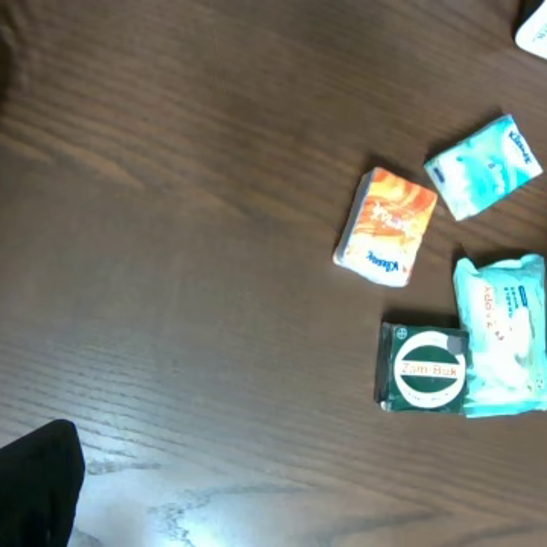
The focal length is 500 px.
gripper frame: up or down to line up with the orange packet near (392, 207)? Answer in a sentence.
In the gripper's own frame, the vertical direction toward the orange packet near (392, 207) is down.

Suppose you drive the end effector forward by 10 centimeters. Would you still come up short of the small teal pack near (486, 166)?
yes

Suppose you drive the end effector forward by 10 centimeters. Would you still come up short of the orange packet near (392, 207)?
yes

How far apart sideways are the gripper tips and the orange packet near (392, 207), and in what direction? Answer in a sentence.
The horizontal offset in the image from the tool tip to the orange packet near (392, 207) is 56 millimeters right.

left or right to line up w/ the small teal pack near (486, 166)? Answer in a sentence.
Relative to the gripper, the small teal pack near (486, 166) is on the right.

